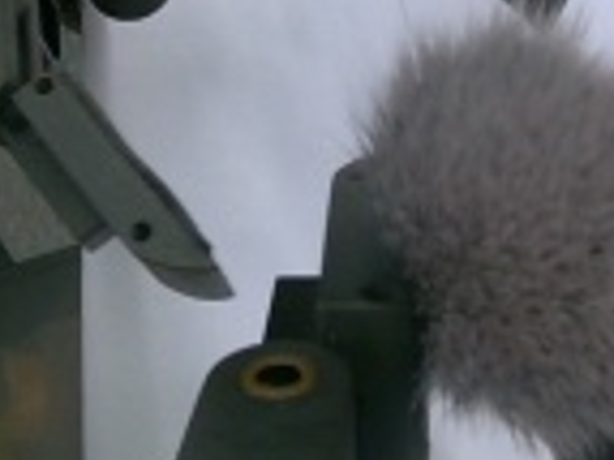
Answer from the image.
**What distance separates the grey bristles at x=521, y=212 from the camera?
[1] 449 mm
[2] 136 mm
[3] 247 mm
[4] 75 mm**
4

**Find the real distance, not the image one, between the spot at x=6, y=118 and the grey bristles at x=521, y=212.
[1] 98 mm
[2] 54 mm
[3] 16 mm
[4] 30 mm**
1

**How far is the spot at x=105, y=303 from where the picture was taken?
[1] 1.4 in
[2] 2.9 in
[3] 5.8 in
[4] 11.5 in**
4

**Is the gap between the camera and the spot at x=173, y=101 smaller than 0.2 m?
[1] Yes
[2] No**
2

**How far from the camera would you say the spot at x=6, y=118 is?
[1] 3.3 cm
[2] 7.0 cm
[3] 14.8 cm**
3

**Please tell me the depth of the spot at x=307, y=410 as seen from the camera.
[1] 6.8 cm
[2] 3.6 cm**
1

